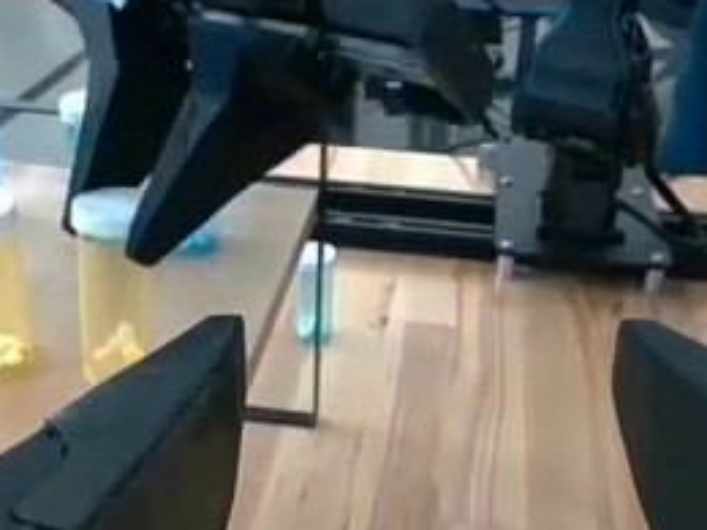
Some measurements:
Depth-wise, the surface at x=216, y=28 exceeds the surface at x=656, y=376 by 0.18 m.
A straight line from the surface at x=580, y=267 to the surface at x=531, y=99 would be 0.13 m long.
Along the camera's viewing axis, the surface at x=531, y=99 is 0.60 m out.
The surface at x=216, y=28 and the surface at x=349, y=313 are 0.34 m apart.
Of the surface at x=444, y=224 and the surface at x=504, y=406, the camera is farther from the surface at x=444, y=224.
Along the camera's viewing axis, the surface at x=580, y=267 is 0.63 m out.
